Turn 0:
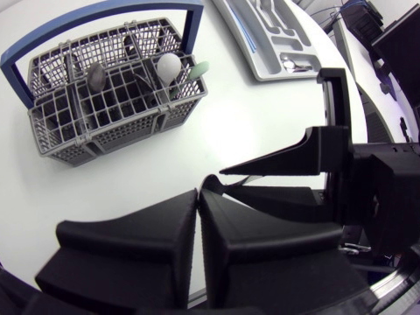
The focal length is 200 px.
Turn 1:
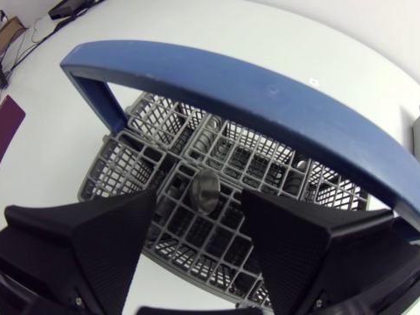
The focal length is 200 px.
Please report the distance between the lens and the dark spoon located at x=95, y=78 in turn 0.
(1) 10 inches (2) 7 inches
2

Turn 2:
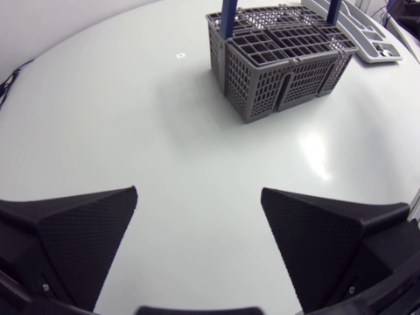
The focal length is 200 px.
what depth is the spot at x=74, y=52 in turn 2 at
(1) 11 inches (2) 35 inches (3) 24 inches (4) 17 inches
4

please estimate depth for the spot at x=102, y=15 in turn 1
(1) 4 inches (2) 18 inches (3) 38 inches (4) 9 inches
2

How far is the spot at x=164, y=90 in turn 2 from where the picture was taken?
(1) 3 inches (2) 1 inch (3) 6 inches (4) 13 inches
4

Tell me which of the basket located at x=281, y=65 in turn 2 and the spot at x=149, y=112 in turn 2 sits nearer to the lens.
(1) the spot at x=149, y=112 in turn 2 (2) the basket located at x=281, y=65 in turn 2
2

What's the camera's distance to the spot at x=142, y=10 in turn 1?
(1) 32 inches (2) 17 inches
2

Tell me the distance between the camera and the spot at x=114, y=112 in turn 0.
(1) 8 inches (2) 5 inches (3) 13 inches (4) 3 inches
1

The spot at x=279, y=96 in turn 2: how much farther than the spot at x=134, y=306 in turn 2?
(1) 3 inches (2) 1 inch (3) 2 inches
1

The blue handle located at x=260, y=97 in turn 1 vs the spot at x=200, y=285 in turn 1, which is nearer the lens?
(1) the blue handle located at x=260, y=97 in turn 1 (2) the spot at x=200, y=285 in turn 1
1

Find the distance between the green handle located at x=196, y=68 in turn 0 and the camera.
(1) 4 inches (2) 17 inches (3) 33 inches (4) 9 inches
4

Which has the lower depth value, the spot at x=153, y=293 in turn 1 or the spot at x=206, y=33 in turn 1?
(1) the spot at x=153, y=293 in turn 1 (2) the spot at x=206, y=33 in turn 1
1

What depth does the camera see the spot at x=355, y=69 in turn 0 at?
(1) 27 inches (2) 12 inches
1

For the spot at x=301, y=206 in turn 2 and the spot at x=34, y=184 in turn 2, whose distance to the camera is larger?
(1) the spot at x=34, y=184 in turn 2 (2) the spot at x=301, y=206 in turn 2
1

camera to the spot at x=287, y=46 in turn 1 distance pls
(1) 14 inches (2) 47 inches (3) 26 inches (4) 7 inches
1

